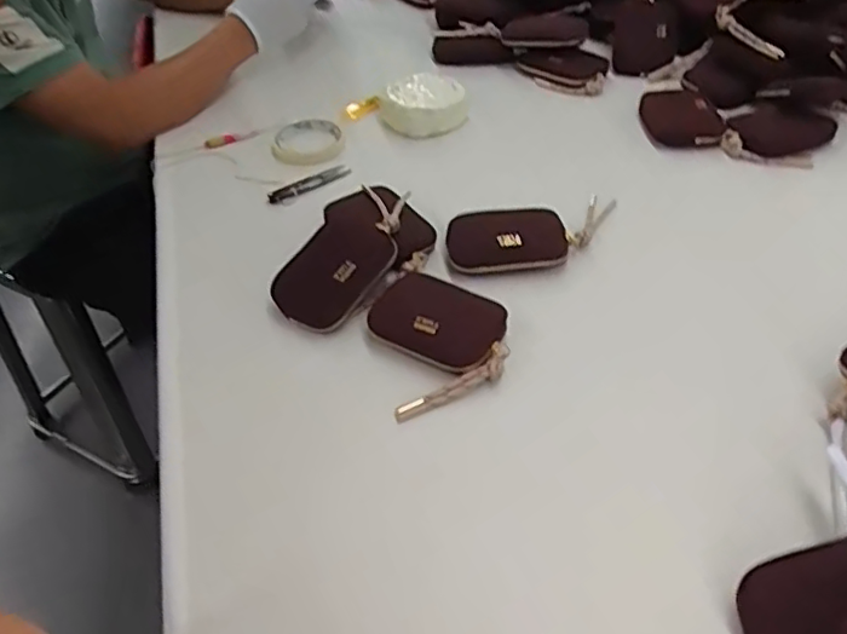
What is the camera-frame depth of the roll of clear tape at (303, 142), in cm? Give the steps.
Edge pixels: (271, 145), (344, 145)
Physical size parallel to the image plane ≈ 9.2 cm
Size in the image = 344 - 271 = 73 px
Focal length ≈ 700 px
Depth = focal length * physical size / size in the image = 700 * 9.2 / 73 = 88.2 cm
